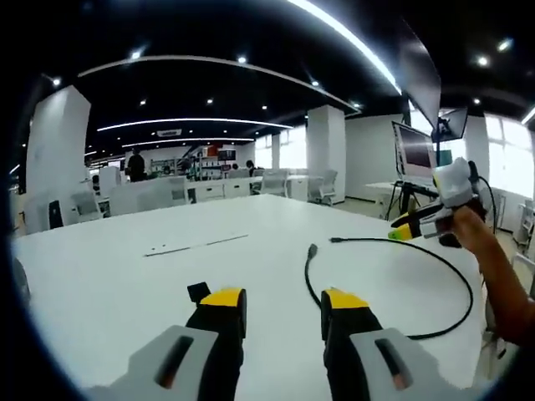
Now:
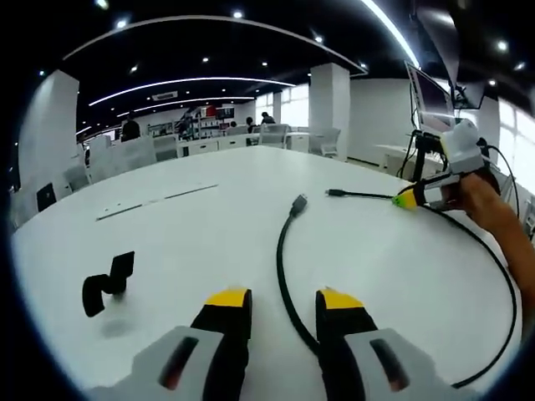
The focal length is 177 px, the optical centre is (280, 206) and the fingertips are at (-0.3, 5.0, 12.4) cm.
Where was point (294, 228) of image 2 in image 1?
[312, 265]
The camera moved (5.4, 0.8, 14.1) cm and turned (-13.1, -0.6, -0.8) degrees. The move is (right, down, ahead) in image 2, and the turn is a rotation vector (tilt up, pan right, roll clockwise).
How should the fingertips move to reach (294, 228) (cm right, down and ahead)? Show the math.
Same point in image 1: (312, 265)
Lens distortion: too large to triangulate
Estimated depth ≈ 20.5 cm
Right of the camera = (x - centre x) × depth / focal length = (294 - 280) × 20.5 / 177 = 1.6 cm
Down from the camera = (y - centre y) × depth / focal length = (228 - 206) × 20.5 / 177 = 2.5 cm
From the fingertips = (right, down, depth) - fingertips = (1.6, 2.5, 20.5) - (-0.3, 5.0, 12.4) = (1.9, -2.5, 8.1) cm
Is that point where the fingertips would close? no
